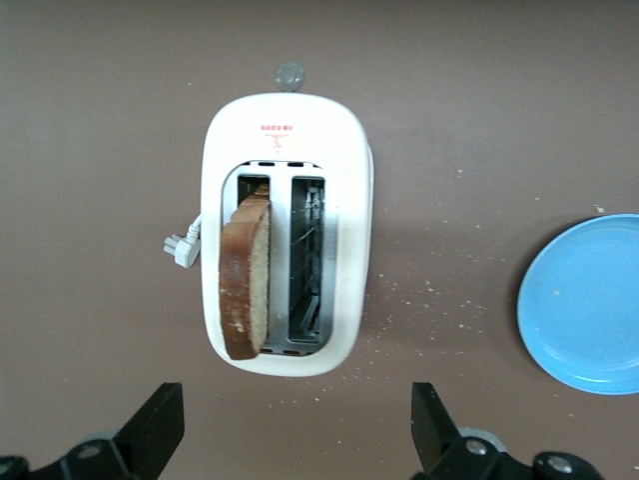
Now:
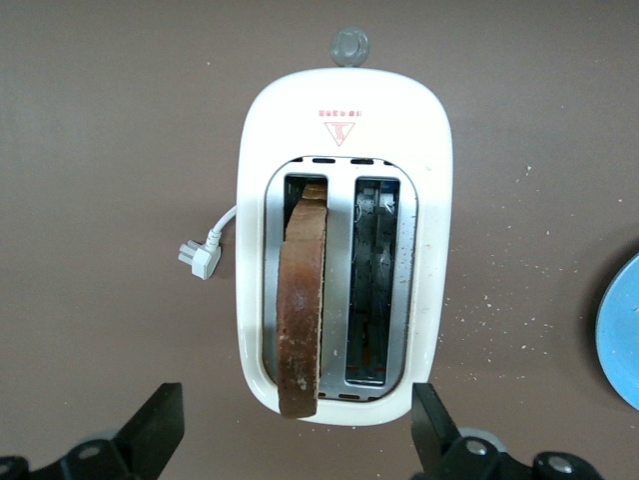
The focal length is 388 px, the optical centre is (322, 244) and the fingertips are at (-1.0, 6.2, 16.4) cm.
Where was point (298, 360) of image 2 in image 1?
[234, 308]
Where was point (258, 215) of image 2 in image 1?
[216, 207]
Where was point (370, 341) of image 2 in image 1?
[313, 311]
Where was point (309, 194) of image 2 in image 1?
[260, 191]
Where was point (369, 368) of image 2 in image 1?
[311, 332]
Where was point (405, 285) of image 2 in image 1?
[332, 261]
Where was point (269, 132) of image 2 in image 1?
[224, 142]
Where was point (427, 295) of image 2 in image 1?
[348, 268]
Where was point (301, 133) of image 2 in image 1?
[248, 143]
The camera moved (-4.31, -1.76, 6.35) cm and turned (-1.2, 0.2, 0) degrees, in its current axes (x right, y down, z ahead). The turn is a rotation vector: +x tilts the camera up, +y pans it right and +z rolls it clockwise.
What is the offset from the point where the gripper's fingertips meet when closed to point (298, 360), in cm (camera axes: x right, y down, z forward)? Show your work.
Match in image 1: (234, 308)
Lens distortion: small
Corrected for the turn = (234, 308) rotated by (1.2, -0.2, 0) degrees = (233, 300)
Shift in x = 233 - 298 = -65 px
Pixels from centre = 233 - 322 = -89 px
Depth = (focal length * move right - pixels from centre * move ahead) / shift = (388 * (-4.31) - (-89) * 6.35) / (-65) = (-1672.28 - (-565.15)) / (-65) = -1107.13 / (-65) = 17.0 cm
Right of the camera = (x - centre x) * depth / focal length = (298 - 322) * 17.0 / 388 = -1.1 cm
Down from the camera = (y - centre y) * depth / focal length = (360 - 244) * 17.0 / 388 = 5.1 cm
From the fingertips = (right, down, depth) - fingertips = (-1.1, 5.1, 17.0) - (-1.0, 6.2, 16.4) = (-0.1, -1.1, 0.6) cm
Between the fingers? maybe
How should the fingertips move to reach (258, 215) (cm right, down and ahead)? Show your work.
Match in image 1: (216, 207)
Lens distortion: small
Corrected for the turn = (216, 207) rotated by (1.2, -0.2, 0) degrees = (214, 199)
Shift in x = 214 - 258 = -44 px
Pixels from centre = 214 - 322 = -108 px
Depth = (focal length * move right - pixels from centre * move ahead) / shift = (388 * (-4.31) - (-108) * 6.35) / (-44) = (-1672.28 - (-685.8)) / (-44) = -986.48 / (-44) = 22.4 cm
Right of the camera = (x - centre x) * depth / focal length = (258 - 322) * 22.4 / 388 = -3.7 cm
Down from the camera = (y - centre y) * depth / focal length = (215 - 244) * 22.4 / 388 = -1.7 cm
From the fingertips = (right, down, depth) - fingertips = (-3.7, -1.7, 22.4) - (-1.0, 6.2, 16.4) = (-2.7, -7.9, 6.0) cm
Between the fingers? no
